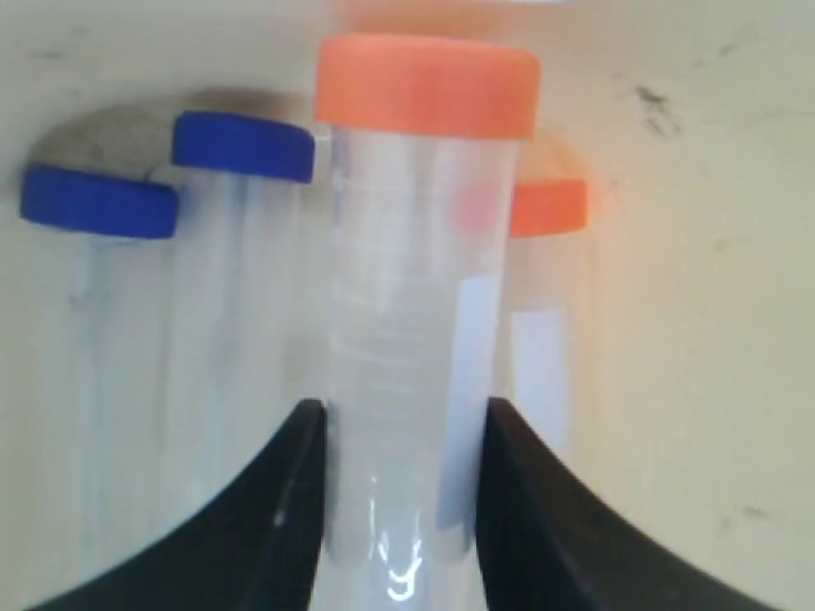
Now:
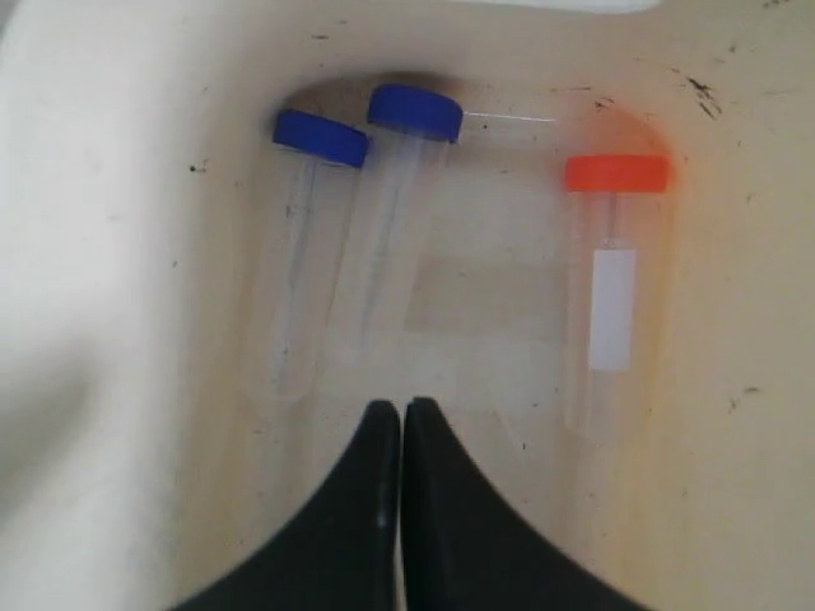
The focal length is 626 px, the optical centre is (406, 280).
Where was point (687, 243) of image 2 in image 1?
[623, 287]
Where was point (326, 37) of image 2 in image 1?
[70, 55]
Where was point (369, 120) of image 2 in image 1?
[176, 162]
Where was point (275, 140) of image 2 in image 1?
[25, 215]
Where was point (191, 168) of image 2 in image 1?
out of view
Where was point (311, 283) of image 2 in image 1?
[125, 403]
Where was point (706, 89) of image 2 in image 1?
[662, 102]
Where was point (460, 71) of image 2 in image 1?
[301, 87]
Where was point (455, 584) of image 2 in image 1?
on the gripper
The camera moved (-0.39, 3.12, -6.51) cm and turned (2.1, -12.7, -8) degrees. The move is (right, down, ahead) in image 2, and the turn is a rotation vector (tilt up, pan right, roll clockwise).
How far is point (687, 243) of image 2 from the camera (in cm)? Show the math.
In image 1: (623, 287)
Lens distortion: small
Corrected for the turn = (623, 287) rotated by (-2.1, 12.7, 8) degrees = (789, 356)
Parallax in y = 356 - 243 = 113 px
Pixels from centre = 356 - 280 = 76 px
Depth = (focal length × move down - pixels from centre × move ahead) / parallax = (626 × 3.12 - 76 × (-6.51)) / 113 = (1953.12 - (-494.76)) / 113 = 2447.88 / 113 = 21.7 cm
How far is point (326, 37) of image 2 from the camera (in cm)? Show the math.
In image 1: (70, 55)
Lens distortion: small
Corrected for the turn = (70, 55) rotated by (-2.1, 12.7, 8) degrees = (263, 66)
Parallax in x = 263 - 326 = -63 px
Pixels from centre = 263 - 406 = -143 px
Depth = (focal length × move right - pixels from centre × move ahead) / parallax = (626 × (-0.39) - (-143) × (-6.51)) / (-63) = (-244.14 - 930.93) / (-63) = -1175.07 / (-63) = 18.7 cm
